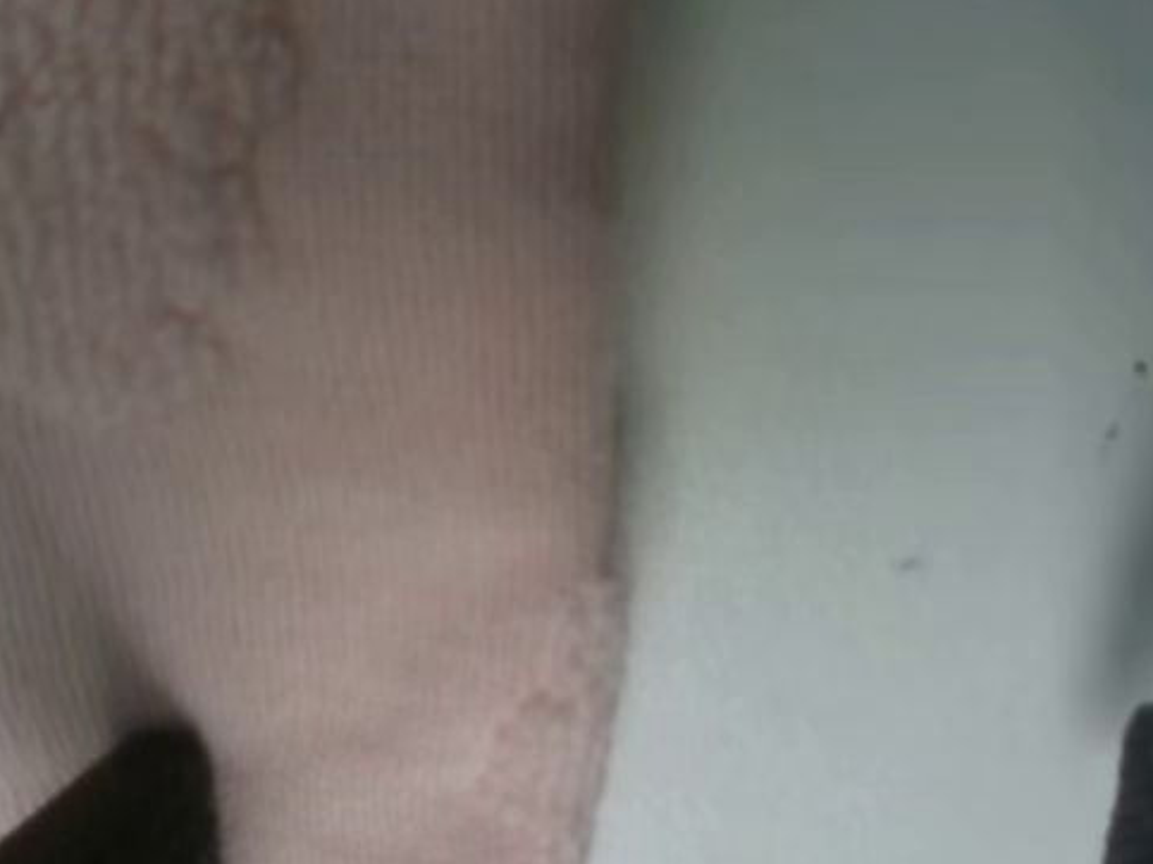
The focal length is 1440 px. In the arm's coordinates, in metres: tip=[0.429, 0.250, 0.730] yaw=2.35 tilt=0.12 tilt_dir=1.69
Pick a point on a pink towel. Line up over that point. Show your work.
Pink towel: at (220, 368)
Where the gripper would land: (640, 756)
Offset right in the picture ≈ -0.030 m
Offset up in the picture ≈ 0.041 m
Picture right, in the arm's axes = (cos(yaw), sin(yaw)) = (cos(2.35), sin(2.35)) = (-0.703, 0.711)
Picture up, in the arm's axes = (-sin(yaw), cos(yaw)) = (-0.711, -0.703)
Move = offset right × picture right + offset up × picture up = -0.030 × (-0.703, 0.711) + 0.041 × (-0.711, -0.703) = (-0.008, -0.050) m
New position = tip + move = (0.429, 0.250) + (-0.008, -0.050) = (0.421, 0.200) m
Length of the move = √((-0.008)² + (-0.050)²) = 0.051 m
Already lined up (within 0.02 m)? 0.051 ≥ 0.02, so no
